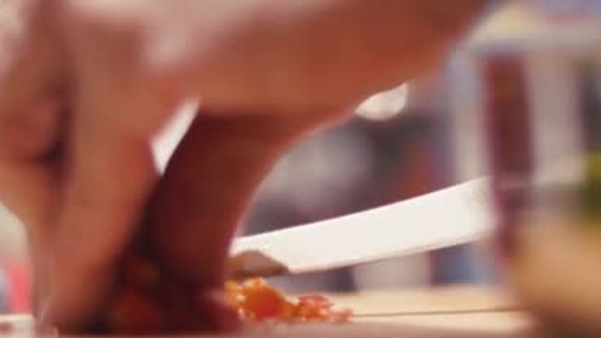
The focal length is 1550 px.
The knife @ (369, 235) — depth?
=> 74.9 cm
